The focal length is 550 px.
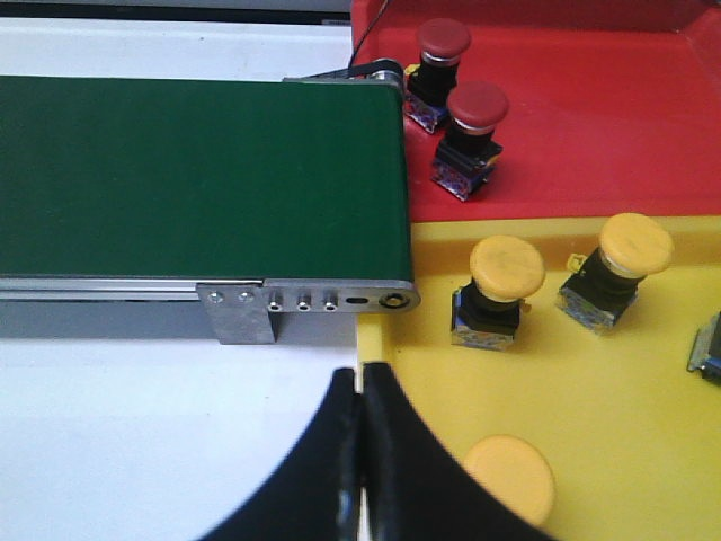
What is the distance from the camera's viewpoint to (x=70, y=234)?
293mm

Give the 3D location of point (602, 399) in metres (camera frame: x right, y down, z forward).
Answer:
(0.141, 0.082, 0.322)

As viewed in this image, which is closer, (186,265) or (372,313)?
(186,265)

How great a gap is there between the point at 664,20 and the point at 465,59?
18.7 centimetres

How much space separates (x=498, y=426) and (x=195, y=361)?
0.18 metres

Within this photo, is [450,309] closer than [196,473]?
No

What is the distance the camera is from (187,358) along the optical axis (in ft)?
1.09

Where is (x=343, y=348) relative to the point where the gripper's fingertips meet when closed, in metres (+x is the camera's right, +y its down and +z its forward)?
(-0.012, 0.024, 0.222)

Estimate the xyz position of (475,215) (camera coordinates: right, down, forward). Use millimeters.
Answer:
(77, -27, 358)

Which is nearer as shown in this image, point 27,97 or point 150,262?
point 150,262

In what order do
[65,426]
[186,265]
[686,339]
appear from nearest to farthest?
[186,265] → [65,426] → [686,339]

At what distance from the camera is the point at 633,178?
0.42 meters

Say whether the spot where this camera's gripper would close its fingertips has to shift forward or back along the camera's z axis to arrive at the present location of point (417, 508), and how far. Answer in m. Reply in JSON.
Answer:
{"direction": "back", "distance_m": 0.050}

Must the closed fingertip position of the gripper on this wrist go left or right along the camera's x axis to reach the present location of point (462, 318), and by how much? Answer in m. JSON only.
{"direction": "right", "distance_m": 0.058}

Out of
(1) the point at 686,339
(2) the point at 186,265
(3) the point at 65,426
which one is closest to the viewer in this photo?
(2) the point at 186,265

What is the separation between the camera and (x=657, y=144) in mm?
440

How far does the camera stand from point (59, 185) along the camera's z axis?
0.31 metres

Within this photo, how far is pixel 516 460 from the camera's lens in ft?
0.75

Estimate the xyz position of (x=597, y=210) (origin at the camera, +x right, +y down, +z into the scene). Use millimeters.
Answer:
(157, -31, 363)

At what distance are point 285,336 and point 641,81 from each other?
37.7 centimetres

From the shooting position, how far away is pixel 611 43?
50.8 centimetres

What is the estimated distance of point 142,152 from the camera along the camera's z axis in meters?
0.33

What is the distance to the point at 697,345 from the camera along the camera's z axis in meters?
0.33

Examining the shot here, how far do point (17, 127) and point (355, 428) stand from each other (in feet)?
1.09

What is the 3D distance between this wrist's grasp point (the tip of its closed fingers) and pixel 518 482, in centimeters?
13.7

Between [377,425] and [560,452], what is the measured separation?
0.26m

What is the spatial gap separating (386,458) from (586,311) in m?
0.29
